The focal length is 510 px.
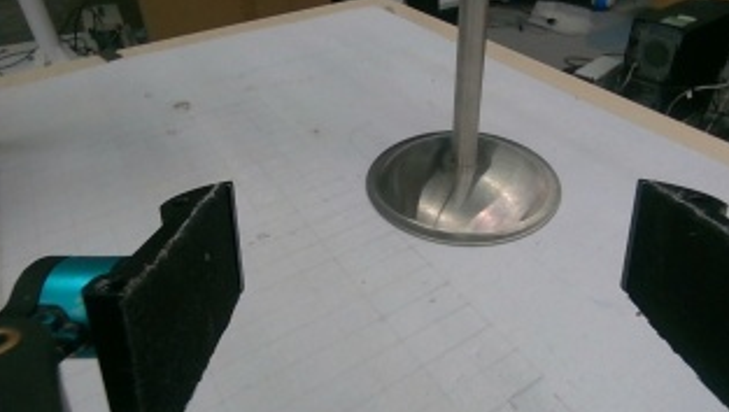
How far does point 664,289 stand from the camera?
86 mm

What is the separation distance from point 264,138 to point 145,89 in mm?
191

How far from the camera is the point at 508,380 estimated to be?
255 millimetres

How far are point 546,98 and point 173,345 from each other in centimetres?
48.9

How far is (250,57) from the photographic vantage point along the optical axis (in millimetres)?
625

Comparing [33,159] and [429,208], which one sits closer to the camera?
[429,208]

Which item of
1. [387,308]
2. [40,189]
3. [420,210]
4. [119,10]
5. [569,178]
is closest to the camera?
[387,308]

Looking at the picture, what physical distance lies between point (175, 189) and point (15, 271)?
11.8 centimetres

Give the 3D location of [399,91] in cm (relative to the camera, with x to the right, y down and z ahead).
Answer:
(3.7, -12.0, 52.6)

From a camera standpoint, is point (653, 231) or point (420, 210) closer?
point (653, 231)

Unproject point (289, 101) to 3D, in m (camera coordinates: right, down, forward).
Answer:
(-0.076, -0.108, 0.522)

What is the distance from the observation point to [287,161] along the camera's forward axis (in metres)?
0.428

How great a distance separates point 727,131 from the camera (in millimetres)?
1616

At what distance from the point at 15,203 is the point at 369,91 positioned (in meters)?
0.329

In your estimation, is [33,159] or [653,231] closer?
[653,231]

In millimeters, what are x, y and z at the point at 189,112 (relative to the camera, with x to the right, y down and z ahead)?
(-175, -94, 511)

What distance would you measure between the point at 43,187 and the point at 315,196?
0.747ft

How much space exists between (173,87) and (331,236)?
0.326 m

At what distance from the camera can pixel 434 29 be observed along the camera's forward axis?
26.51 inches

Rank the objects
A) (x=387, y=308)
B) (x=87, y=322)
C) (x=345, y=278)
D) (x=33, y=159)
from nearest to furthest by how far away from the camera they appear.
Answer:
(x=87, y=322), (x=387, y=308), (x=345, y=278), (x=33, y=159)

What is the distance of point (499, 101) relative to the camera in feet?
1.636

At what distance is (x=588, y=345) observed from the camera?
0.268 metres

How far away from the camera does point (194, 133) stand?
0.476m
